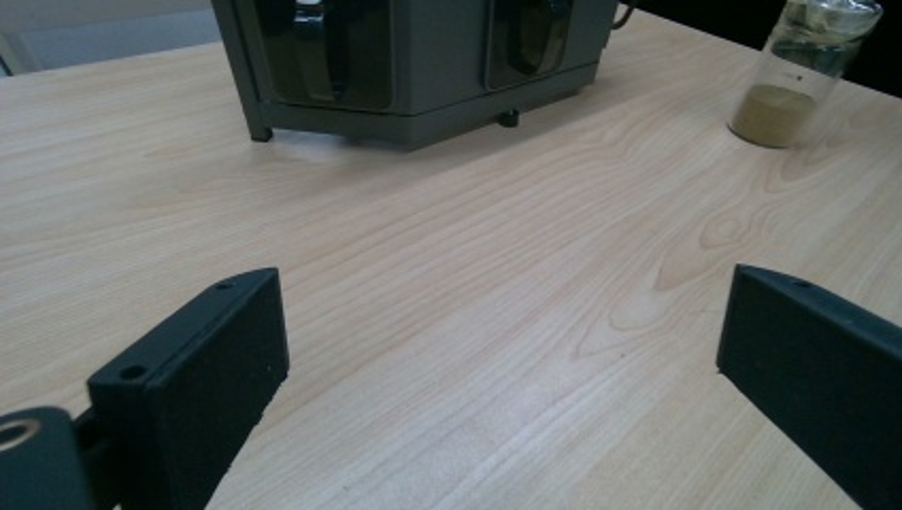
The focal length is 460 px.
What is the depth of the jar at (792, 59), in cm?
38.4
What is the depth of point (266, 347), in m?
0.085
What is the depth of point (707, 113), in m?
0.488
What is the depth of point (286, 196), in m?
0.331
